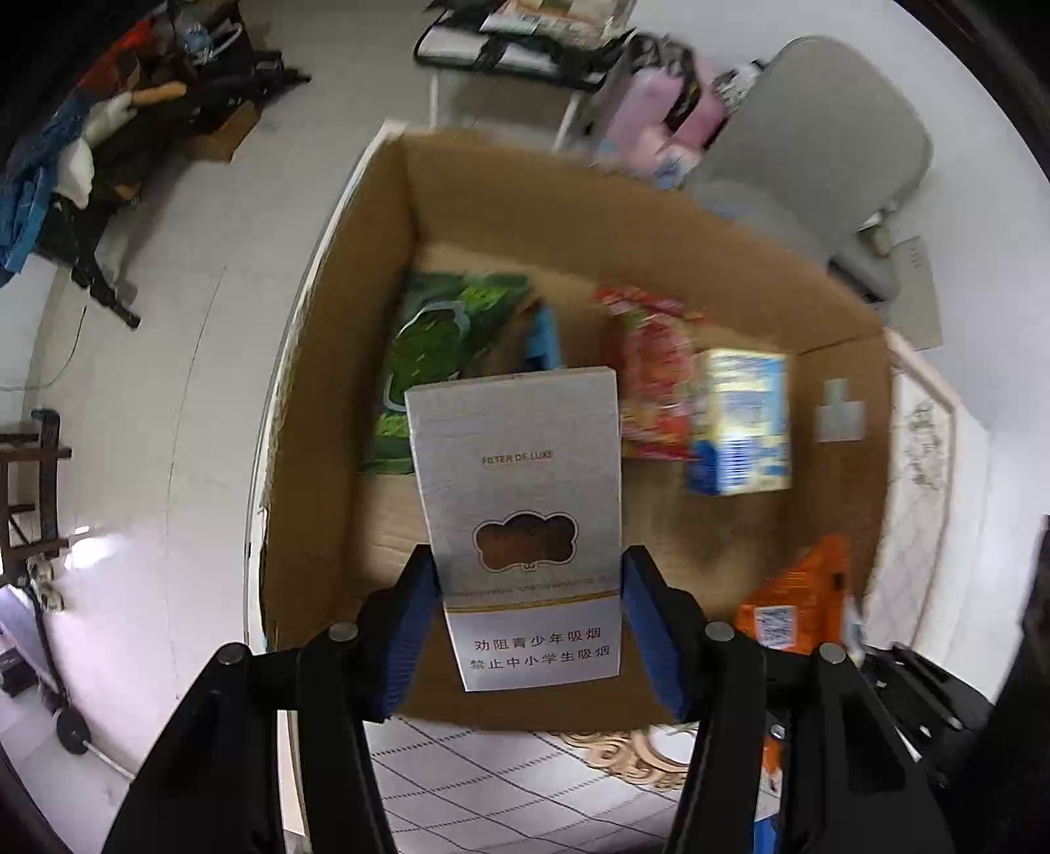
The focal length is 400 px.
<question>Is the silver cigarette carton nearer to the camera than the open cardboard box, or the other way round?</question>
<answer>The silver cigarette carton</answer>
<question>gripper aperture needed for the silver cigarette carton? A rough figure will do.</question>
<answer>5 centimeters</answer>
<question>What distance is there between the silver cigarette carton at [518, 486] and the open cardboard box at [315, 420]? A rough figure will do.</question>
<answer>12 centimeters</answer>
